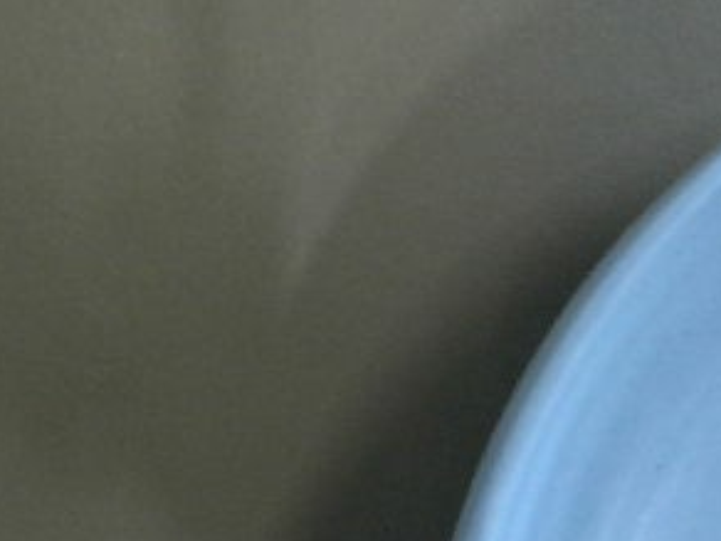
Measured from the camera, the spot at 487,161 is 0.175 meters away.
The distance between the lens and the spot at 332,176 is 0.168 meters.
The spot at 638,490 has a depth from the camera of 0.180 meters.
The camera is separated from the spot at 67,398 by 0.162 meters.
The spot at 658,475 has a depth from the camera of 0.180 meters.
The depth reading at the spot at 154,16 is 0.157 meters.
